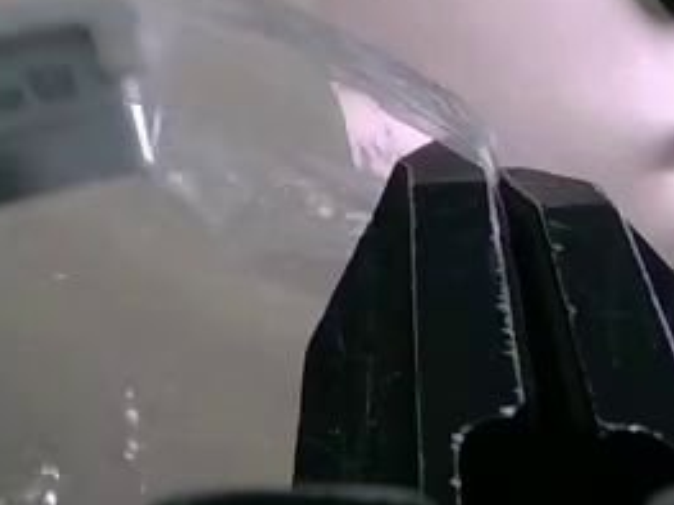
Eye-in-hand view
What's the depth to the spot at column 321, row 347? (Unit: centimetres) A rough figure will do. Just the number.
8

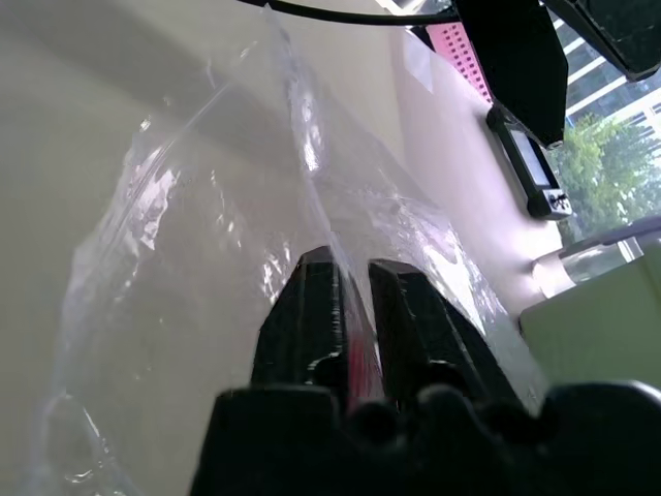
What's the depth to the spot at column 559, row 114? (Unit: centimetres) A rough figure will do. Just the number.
13

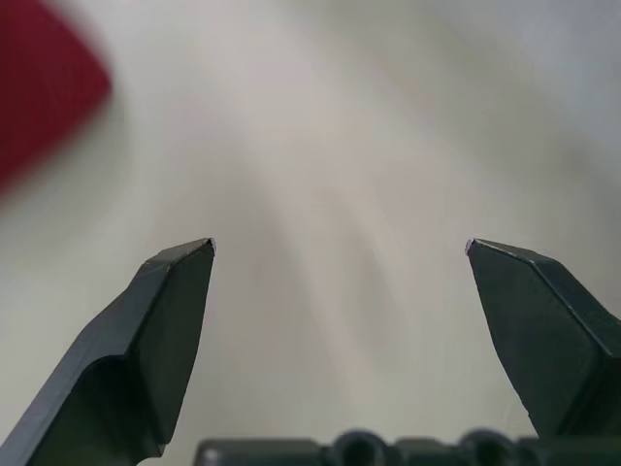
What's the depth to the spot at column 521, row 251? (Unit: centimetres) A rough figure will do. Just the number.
8

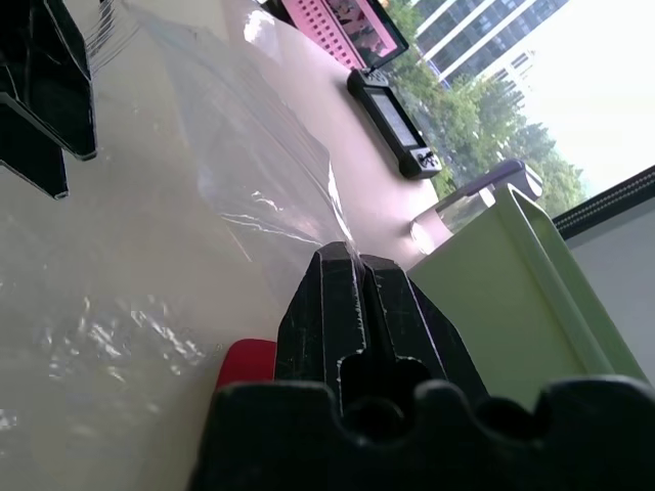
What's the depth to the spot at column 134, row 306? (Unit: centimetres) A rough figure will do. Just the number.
19

